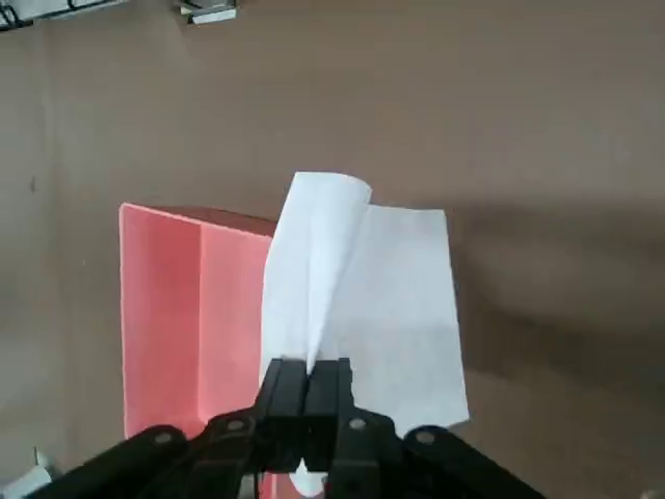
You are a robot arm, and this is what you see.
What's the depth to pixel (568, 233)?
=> About 28.8 cm.
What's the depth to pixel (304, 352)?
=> About 15.4 cm.
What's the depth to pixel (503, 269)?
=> About 31.7 cm.
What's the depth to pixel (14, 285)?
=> About 91.9 cm.
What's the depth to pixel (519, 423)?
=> About 32.5 cm.
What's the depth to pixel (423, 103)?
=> About 33.6 cm.
